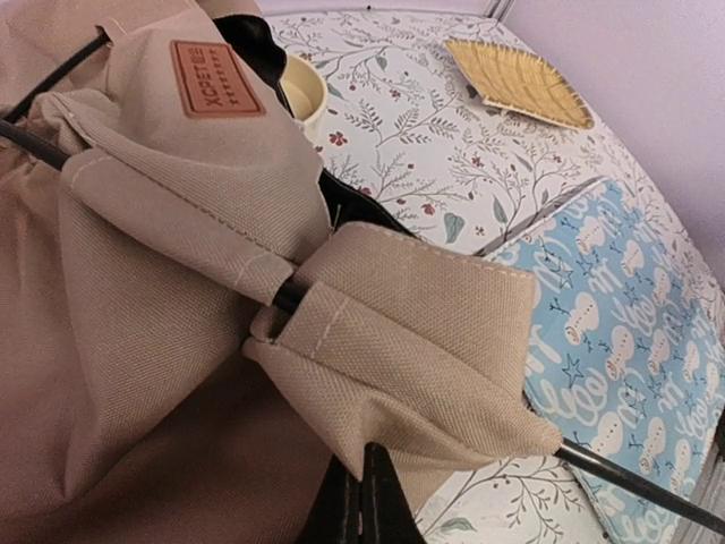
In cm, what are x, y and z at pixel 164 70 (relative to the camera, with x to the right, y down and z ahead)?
(-8.2, -8.3, 13.5)

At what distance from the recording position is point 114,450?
0.088 meters

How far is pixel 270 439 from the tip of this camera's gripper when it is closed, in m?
0.032

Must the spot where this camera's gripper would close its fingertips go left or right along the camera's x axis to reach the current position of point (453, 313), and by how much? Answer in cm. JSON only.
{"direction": "right", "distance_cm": 2.1}

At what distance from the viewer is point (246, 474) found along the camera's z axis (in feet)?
0.350

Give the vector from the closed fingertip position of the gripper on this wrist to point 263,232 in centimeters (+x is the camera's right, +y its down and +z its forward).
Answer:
(-2.5, -6.1, 0.4)

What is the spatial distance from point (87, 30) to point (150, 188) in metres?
0.153

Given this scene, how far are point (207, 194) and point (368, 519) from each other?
8.6 cm

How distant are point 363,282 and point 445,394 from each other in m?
0.031

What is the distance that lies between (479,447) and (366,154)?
11.17 inches

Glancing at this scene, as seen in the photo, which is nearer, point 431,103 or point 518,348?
point 518,348

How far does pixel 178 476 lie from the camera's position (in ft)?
0.348

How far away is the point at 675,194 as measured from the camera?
0.490 m

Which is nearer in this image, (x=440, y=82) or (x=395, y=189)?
(x=395, y=189)

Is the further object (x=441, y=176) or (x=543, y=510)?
(x=441, y=176)

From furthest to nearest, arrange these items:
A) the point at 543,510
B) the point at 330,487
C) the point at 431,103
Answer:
the point at 431,103, the point at 543,510, the point at 330,487

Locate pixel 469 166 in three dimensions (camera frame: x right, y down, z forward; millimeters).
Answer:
(108, -98, 358)

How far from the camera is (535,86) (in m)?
0.477

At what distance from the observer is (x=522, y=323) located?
0.297ft

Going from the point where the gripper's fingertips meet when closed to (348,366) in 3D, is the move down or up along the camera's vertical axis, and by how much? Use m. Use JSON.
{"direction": "up", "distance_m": 0.031}

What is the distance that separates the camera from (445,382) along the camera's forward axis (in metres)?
0.077

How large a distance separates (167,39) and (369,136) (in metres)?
0.215

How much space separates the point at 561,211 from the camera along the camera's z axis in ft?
1.128

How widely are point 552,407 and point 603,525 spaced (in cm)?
11.6

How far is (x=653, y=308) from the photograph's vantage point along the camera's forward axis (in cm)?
33.2

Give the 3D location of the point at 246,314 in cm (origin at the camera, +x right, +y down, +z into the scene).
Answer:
(-3.0, 1.3, 10.0)

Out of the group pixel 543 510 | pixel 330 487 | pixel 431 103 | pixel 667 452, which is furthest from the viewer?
pixel 431 103
